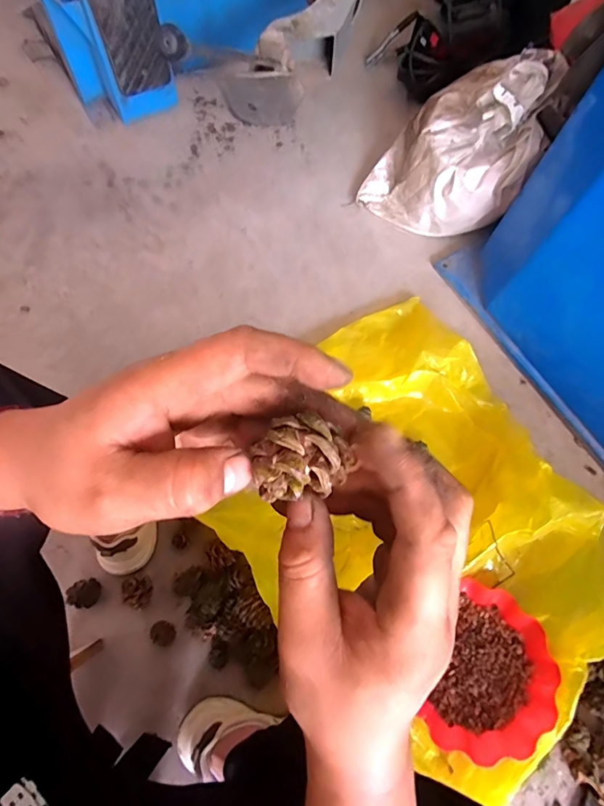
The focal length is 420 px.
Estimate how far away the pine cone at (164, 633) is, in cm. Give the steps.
Endpoints: (163, 620), (163, 647)
Physical size ≈ 4.4 cm
Size in pixels = 647 - 620 = 27 px
Distance = focal length × physical size / size in pixels = 420 × 4.4 / 27 = 68.4 cm
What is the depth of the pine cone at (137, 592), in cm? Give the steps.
Endpoints: (137, 574), (137, 610)
Physical size ≈ 5.7 cm
Size in pixels = 610 - 574 = 36 px
Distance = focal length × physical size / size in pixels = 420 × 5.7 / 36 = 66.5 cm
